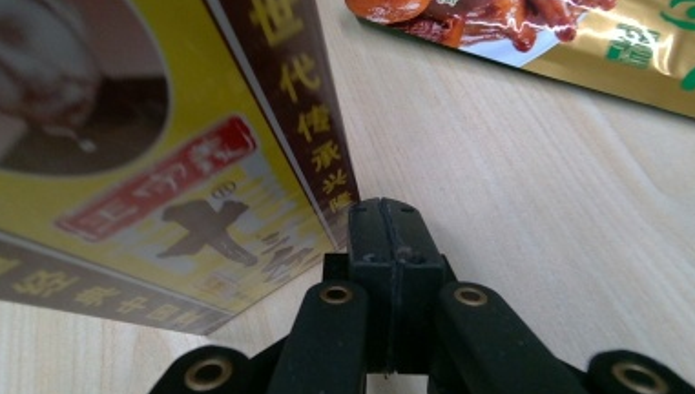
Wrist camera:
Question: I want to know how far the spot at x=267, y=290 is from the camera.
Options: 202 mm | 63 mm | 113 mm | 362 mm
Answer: 113 mm

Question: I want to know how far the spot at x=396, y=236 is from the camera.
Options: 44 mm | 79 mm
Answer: 79 mm

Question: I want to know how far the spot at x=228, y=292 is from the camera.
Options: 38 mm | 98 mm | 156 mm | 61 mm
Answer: 98 mm

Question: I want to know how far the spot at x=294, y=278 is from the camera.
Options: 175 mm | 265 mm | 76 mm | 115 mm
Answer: 115 mm

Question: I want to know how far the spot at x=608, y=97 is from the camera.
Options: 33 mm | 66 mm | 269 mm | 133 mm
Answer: 133 mm

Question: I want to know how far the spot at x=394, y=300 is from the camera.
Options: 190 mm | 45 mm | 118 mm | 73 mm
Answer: 73 mm

